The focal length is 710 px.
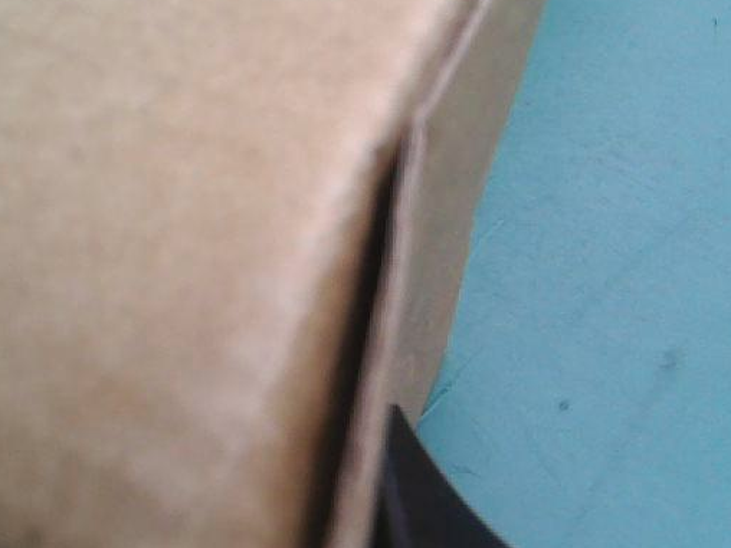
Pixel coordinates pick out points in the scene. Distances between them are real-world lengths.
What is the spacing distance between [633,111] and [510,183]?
0.180 feet

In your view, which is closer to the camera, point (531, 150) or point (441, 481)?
point (441, 481)

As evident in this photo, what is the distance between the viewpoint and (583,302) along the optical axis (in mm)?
243

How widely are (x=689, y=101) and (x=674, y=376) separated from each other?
0.106 metres

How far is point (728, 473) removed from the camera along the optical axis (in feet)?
0.727

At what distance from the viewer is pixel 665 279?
245mm

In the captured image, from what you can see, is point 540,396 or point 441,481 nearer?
point 441,481

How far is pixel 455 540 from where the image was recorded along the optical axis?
0.080 metres

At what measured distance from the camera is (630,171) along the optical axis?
10.27 inches

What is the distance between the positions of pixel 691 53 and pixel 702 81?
0.013 m

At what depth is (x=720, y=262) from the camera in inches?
9.71

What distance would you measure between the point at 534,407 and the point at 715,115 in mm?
130

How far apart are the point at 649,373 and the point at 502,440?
0.052 m

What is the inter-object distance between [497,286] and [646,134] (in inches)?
3.23

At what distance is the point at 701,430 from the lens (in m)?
0.226

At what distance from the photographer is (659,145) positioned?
0.264 meters

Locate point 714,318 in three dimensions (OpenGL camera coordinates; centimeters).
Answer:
(11.3, -1.4, -23.9)

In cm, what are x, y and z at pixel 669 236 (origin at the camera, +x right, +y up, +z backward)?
(10.4, 1.3, -25.1)

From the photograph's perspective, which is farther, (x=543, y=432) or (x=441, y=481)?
(x=543, y=432)

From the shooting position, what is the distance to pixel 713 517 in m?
0.217

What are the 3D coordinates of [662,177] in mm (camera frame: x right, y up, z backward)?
(105, 34, -259)
